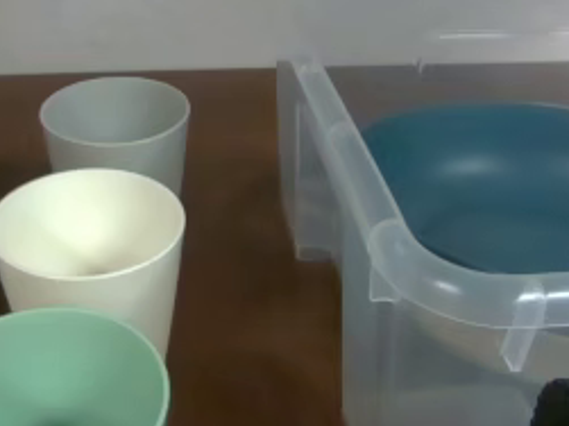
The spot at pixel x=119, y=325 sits 24.0 cm from the camera.
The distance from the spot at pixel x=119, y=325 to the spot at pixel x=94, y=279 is 2.5 cm.
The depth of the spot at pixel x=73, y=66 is 59.9 cm.
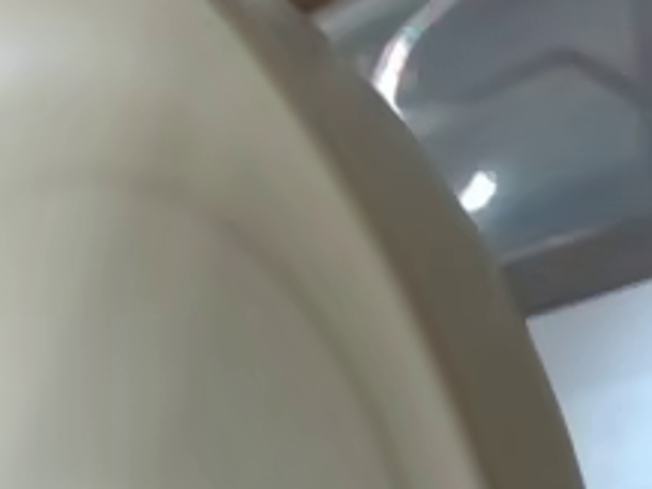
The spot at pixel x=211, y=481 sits 15.0 cm from the camera.
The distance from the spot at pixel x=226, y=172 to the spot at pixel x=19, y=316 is 4.8 cm.
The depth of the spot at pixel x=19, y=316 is 16.6 cm.
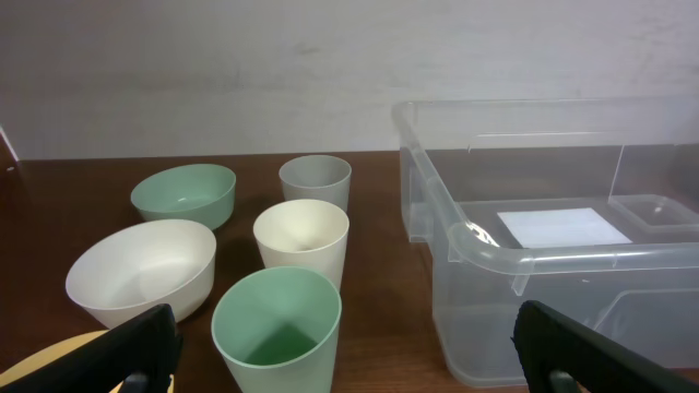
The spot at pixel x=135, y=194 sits 42.0 cm from the camera.
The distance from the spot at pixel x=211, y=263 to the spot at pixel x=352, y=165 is 31.9 cm.
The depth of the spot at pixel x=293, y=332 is 27.0 cm.
